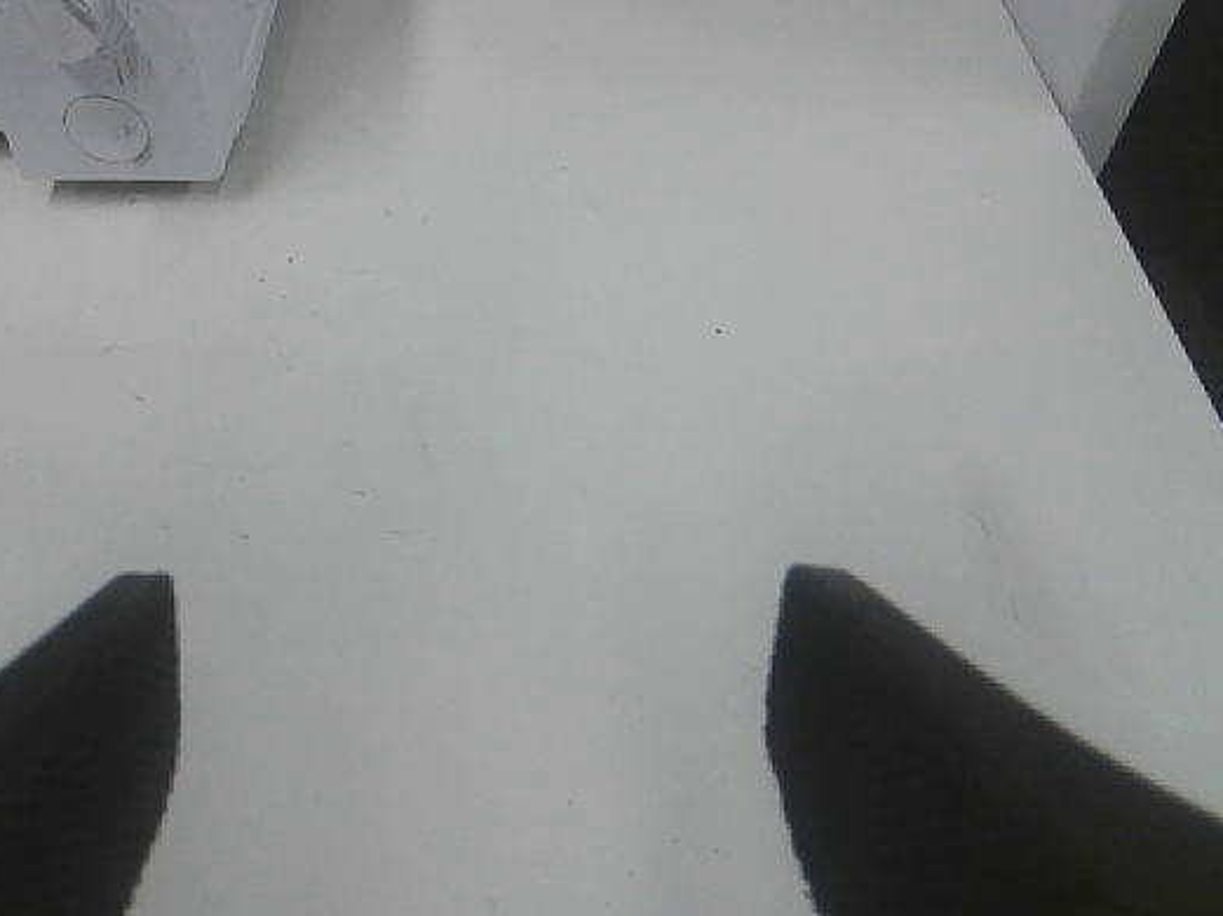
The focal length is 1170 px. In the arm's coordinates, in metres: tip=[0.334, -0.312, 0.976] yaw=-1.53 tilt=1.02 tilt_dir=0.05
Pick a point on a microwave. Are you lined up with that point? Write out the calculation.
Microwave: pixel (76, 5)
Where the gripper would land if lowered vertically: below the image
Gap right in the image ≈ -0.147 m
Gap up in the image ≈ 0.332 m
Image right, in the arm's axes = (cos(yaw), sin(yaw)) = (cos(-1.53), sin(-1.53)) = (0.041, -0.999)
Image up, in the arm's axes = (-sin(yaw), cos(yaw)) = (0.999, 0.041)
Move = gap right × image right + gap up × image up = -0.147 × (0.041, -0.999) + 0.332 × (0.999, 0.041) = (0.326, 0.160) m
Target = tip + move = (0.334, -0.312) + (0.326, 0.160) = (0.660, -0.152) m
Length of the move = √(0.326² + 0.160²) = 0.363 m
Lined up (within 0.02 m)? 0.363 ≥ 0.02, so no
